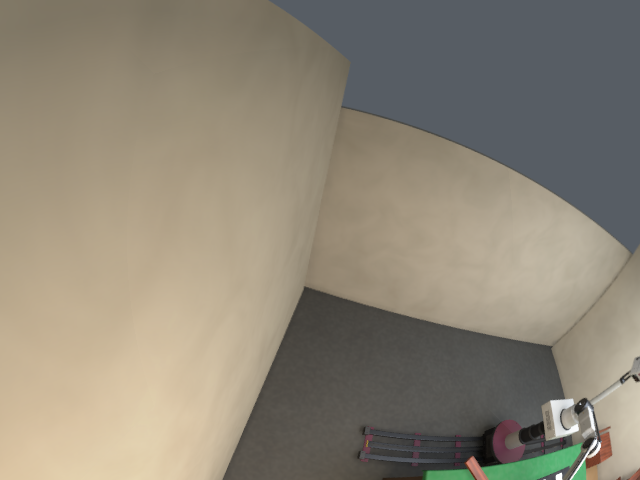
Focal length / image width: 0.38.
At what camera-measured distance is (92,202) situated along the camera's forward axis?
0.190 m

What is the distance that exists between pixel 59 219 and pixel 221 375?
80.7 centimetres

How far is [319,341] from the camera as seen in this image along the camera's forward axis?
7.245 ft

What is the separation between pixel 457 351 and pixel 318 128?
2.655m

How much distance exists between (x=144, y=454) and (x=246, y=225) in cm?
68.3

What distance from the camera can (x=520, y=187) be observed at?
4.996ft

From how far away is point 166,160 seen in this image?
11.70 inches

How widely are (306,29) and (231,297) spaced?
862 mm

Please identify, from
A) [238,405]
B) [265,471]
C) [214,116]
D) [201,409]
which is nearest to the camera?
[214,116]

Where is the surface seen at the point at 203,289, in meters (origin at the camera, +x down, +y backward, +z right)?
(0.115, -0.520, -0.271)

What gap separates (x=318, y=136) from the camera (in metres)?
1.202

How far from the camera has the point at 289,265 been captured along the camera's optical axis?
1.494 meters

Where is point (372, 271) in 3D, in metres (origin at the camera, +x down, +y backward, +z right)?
(0.312, -2.386, 0.521)

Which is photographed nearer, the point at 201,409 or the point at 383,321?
the point at 201,409

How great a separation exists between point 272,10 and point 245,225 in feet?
1.842

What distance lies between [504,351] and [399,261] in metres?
2.029

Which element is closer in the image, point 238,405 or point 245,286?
point 245,286

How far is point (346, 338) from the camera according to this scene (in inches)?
89.86

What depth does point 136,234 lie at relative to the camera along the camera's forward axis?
0.279 m

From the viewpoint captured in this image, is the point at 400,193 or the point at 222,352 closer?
the point at 222,352

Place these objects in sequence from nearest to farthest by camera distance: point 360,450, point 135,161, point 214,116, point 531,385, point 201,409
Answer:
point 135,161, point 214,116, point 201,409, point 360,450, point 531,385

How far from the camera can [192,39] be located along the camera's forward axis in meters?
0.232

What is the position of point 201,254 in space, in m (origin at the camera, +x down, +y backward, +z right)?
(0.031, -0.477, -0.250)
